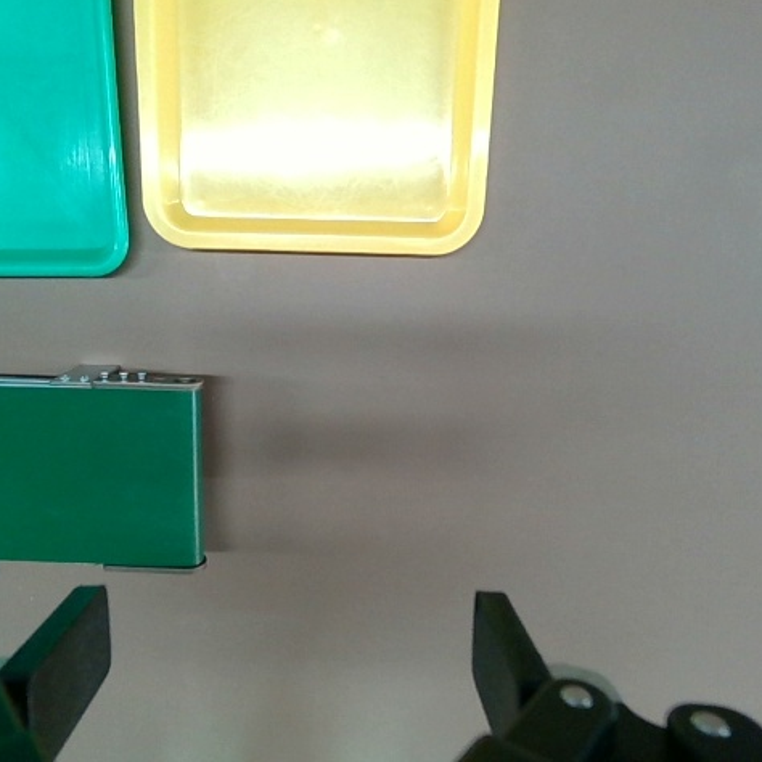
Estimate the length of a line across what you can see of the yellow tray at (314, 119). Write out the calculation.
Actual span ≈ 26.4 cm
Edges: (140, 122), (489, 122)
Span in pixels = 489 − 140 = 349 px
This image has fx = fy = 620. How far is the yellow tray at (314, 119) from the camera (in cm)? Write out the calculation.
Distance = focal length × actual span / span in pixels = 620 × 26.4 / 349 = 46.9 cm
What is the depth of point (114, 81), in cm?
46.9
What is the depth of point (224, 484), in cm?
56.3
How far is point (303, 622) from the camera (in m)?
0.595
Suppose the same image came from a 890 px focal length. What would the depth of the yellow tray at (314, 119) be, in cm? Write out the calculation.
Distance = focal length × actual span / span in pixels = 890 × 26.4 / 349 = 67.3 cm
